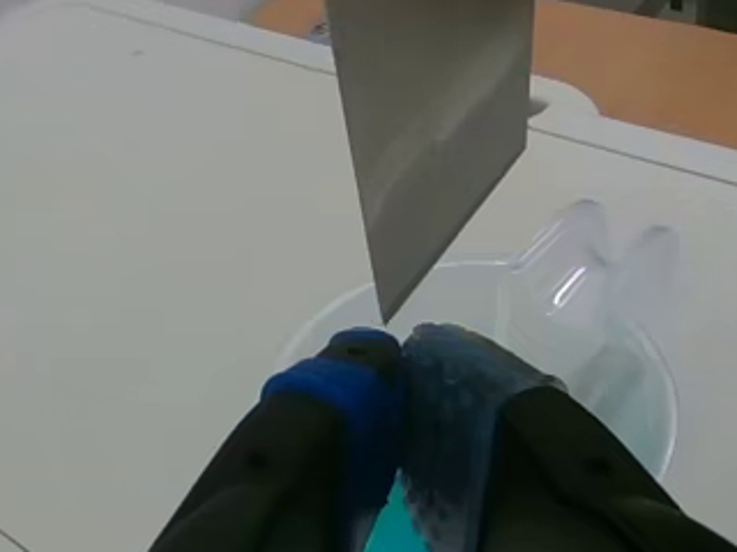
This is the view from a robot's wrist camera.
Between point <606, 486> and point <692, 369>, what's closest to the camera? Should be point <606, 486>.
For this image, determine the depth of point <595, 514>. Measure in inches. Roughly 3.3 in from the viewpoint.
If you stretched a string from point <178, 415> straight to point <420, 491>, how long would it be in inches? They're about 8.9 in apart.
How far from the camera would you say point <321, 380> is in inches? Close to 4.3 in.
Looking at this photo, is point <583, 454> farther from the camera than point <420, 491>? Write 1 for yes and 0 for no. 0
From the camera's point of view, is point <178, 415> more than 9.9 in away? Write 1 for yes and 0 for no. 1
